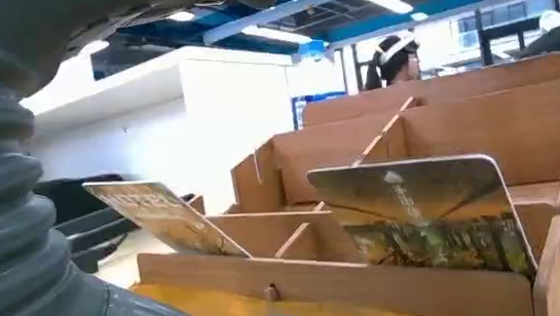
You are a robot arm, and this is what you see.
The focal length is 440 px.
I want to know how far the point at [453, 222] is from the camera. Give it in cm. Roughly 10.3 cm from the viewpoint.
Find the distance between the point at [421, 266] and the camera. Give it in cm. Roughly 12.3 cm from the viewpoint.
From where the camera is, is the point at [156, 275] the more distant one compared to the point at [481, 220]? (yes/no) Yes
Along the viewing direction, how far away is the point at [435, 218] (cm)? Maybe 10.6 cm.
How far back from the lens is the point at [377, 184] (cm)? 10.8 cm.
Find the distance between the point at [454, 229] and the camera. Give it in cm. Depth: 10.5 cm.
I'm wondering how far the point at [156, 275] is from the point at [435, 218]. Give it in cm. 15.1 cm or so.
